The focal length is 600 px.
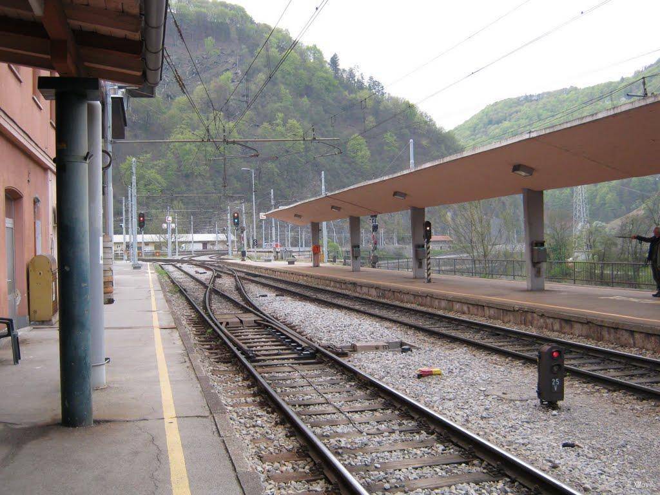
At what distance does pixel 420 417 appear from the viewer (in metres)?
6.23

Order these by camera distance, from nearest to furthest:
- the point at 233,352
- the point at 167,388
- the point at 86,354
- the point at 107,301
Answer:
1. the point at 86,354
2. the point at 167,388
3. the point at 233,352
4. the point at 107,301

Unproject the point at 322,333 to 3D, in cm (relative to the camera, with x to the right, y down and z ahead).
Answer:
(-16, 182, 1255)

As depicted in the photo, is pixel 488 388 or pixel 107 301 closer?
pixel 488 388

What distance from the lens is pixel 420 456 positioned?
5254 millimetres

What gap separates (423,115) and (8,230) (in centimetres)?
6110

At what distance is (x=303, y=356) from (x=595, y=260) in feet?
64.7

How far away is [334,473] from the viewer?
15.6ft

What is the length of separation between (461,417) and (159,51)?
15.9 feet

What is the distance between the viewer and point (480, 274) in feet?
93.3

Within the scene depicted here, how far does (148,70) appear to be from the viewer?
6344mm

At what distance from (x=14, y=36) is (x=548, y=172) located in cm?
1278

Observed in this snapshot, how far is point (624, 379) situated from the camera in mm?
8195

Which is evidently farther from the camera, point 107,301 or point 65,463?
point 107,301

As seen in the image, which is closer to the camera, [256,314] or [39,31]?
[39,31]

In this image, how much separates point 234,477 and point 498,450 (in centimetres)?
218

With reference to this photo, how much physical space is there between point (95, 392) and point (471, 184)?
13627mm

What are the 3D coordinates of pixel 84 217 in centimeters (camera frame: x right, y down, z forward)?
(-227, -28, 548)

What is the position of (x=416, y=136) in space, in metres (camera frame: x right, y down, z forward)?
(10.93, -14.03, 75.56)

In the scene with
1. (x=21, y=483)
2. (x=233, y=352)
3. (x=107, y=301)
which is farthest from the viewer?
(x=107, y=301)

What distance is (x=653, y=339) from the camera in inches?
402

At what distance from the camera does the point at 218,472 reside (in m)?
4.64

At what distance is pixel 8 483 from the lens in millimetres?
4301
